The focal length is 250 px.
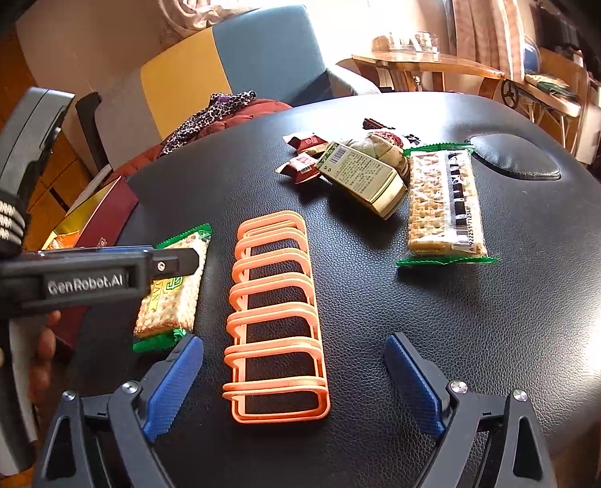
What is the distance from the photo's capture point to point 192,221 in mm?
244

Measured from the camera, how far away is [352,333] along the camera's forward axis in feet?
0.411

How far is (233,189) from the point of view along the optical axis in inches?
10.42

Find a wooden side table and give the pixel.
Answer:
[429, 65]

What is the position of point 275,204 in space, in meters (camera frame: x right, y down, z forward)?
(-0.023, -0.037, 0.224)

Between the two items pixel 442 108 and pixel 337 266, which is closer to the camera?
pixel 337 266

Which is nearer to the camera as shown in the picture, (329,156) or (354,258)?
(354,258)

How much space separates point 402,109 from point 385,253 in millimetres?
308

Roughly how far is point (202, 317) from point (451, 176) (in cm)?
20.1

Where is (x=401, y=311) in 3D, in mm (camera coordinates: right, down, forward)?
(57, 37, 126)

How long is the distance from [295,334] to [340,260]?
57 mm

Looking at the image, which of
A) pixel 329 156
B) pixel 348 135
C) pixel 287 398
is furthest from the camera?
pixel 348 135

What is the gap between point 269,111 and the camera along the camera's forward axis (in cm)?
57.8

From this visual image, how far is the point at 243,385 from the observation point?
94 mm

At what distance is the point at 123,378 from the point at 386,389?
0.188m

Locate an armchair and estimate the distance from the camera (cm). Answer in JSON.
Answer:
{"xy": [229, 63], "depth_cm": 74.4}

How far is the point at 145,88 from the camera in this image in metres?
0.761

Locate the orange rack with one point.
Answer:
(276, 306)

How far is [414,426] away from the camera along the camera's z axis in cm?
8.3

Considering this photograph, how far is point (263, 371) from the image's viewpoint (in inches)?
4.83
